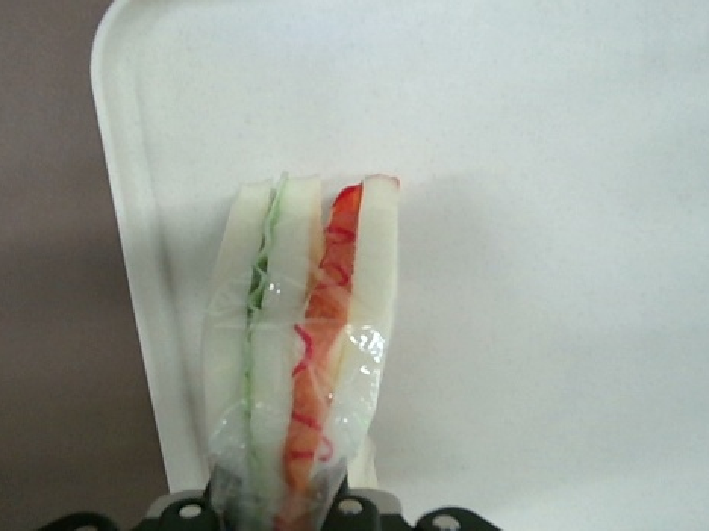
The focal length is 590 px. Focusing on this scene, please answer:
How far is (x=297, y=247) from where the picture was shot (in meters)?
0.181

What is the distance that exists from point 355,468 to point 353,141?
0.114m

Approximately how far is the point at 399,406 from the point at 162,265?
10.6cm

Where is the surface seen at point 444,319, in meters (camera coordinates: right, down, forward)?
(0.034, 0.021, 0.224)

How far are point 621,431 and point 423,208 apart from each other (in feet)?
0.403

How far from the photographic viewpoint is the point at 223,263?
0.177 meters

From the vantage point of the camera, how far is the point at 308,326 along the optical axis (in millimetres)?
159

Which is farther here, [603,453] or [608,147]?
[603,453]

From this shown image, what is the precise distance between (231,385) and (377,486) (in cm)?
11.8

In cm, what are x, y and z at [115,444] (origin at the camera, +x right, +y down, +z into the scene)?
(-9.9, 7.4, 24.2)

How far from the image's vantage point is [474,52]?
20.3 cm

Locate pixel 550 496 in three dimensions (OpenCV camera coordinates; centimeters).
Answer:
(8.2, 9.6, 24.2)

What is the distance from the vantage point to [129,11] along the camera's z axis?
0.656ft

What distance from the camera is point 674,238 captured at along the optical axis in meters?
0.217

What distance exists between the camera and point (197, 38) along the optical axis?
0.662ft

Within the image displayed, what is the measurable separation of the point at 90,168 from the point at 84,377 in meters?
0.084

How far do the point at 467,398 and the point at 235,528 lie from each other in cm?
12.6

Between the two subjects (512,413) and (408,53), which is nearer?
(408,53)

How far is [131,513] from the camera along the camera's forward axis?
0.820ft

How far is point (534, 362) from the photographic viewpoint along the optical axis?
0.228m
